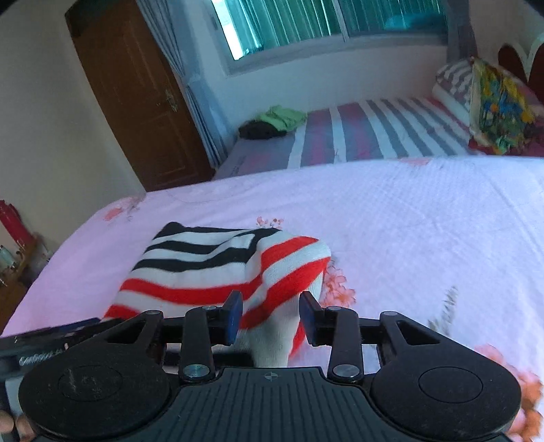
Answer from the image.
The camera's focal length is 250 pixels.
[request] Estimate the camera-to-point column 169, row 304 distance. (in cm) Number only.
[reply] 18.5
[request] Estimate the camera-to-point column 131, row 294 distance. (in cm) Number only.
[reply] 19.8
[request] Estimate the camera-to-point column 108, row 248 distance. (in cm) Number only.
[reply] 38.5
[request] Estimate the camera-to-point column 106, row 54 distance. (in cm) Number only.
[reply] 143.0
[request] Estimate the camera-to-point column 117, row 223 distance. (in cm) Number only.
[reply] 45.5
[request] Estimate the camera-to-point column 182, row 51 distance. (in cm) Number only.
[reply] 133.9
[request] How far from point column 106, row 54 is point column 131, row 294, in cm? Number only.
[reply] 226.8
